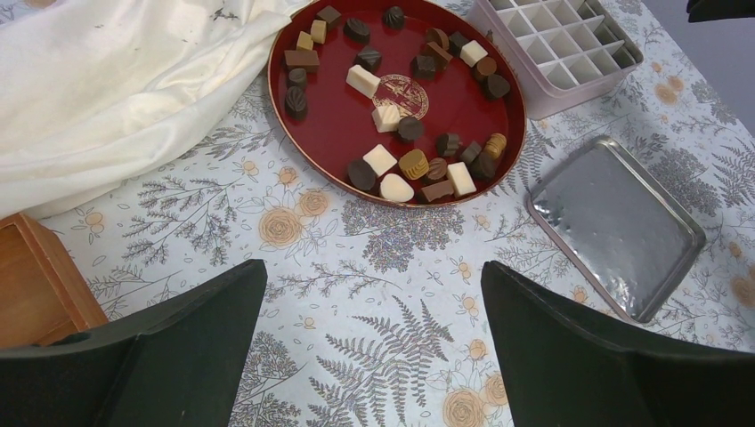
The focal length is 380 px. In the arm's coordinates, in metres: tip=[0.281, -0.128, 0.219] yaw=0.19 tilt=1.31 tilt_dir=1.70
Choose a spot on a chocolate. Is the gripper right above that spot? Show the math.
Chocolate: at (385, 117)
Spot straight below the gripper: (324, 337)
Offset right in the picture ≈ 0.050 m
Offset up in the picture ≈ 0.227 m
Picture right, in the arm's axes = (cos(yaw), sin(yaw)) = (cos(0.19), sin(0.19)) = (0.982, 0.189)
Picture up, in the arm's axes = (-sin(yaw), cos(yaw)) = (-0.189, 0.982)
Move = offset right × picture right + offset up × picture up = 0.050 × (0.982, 0.189) + 0.227 × (-0.189, 0.982) = (0.006, 0.232) m
New position = tip + move = (0.281, -0.128) + (0.006, 0.232) = (0.287, 0.104) m
Distance to move = √(0.006² + 0.232²) = 0.232 m
Lined up (within 0.02 m)? 0.232 ≥ 0.02, so no
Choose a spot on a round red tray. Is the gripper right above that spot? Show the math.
Round red tray: at (329, 133)
Spot straight below the gripper: (324, 337)
Offset right in the picture ≈ -0.008 m
Offset up in the picture ≈ 0.208 m
Picture right, in the arm's axes = (cos(yaw), sin(yaw)) = (cos(0.19), sin(0.19)) = (0.982, 0.189)
Picture up, in the arm's axes = (-sin(yaw), cos(yaw)) = (-0.189, 0.982)
Move = offset right × picture right + offset up × picture up = -0.008 × (0.982, 0.189) + 0.208 × (-0.189, 0.982) = (-0.047, 0.203) m
New position = tip + move = (0.281, -0.128) + (-0.047, 0.203) = (0.234, 0.075) m
Distance to move = √((-0.047)² + 0.203²) = 0.208 m
Lined up (within 0.02 m)? 0.208 ≥ 0.02, so no
